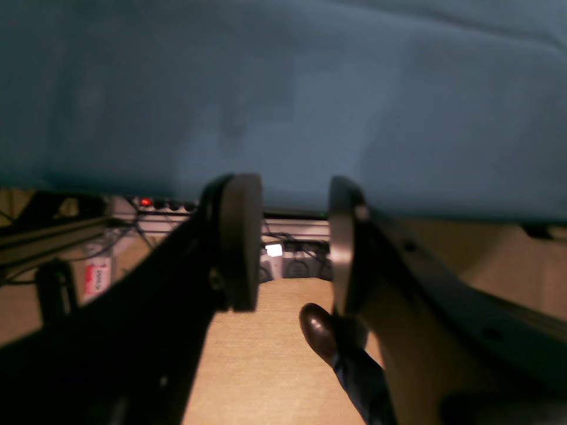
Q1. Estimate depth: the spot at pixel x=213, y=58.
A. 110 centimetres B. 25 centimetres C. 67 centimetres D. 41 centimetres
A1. B

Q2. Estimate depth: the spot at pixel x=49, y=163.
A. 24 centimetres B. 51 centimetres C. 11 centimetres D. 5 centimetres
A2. A

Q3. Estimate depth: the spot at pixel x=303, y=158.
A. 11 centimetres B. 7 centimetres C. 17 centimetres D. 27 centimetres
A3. D

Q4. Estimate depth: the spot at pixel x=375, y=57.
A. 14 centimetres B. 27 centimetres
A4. B

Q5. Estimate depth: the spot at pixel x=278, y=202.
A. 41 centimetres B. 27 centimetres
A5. B

